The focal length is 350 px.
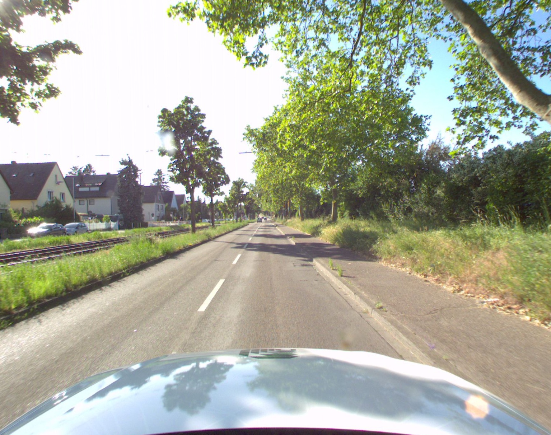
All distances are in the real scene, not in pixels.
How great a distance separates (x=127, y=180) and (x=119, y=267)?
206ft

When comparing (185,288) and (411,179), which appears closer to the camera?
(185,288)

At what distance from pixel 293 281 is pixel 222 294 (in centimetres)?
208

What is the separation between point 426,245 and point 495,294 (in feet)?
11.3

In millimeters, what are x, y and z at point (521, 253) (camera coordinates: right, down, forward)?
(3454, 497, 5046)

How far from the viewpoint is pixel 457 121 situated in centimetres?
1035

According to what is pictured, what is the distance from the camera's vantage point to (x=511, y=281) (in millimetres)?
5243

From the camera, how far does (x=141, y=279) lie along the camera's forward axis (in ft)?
28.7

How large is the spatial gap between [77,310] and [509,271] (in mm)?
6989

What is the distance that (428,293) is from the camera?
6240mm

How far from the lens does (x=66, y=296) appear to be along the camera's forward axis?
258 inches

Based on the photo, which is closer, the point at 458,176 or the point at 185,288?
the point at 185,288

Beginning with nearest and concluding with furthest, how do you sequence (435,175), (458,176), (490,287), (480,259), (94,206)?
(490,287) < (480,259) < (458,176) < (435,175) < (94,206)

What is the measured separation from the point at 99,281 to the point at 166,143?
17.7 metres

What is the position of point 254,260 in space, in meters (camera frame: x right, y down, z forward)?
(-0.76, 1.50, 12.25)

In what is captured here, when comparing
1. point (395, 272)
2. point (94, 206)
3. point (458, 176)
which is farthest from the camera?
point (94, 206)

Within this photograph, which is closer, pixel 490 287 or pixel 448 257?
pixel 490 287

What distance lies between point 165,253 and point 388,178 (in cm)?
1856

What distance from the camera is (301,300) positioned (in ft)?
20.7

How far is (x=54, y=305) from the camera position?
6151 millimetres

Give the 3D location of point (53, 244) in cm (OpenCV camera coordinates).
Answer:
(-1401, 166, 2138)

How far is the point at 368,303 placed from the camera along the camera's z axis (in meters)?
5.82

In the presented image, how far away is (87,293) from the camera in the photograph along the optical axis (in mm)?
7231
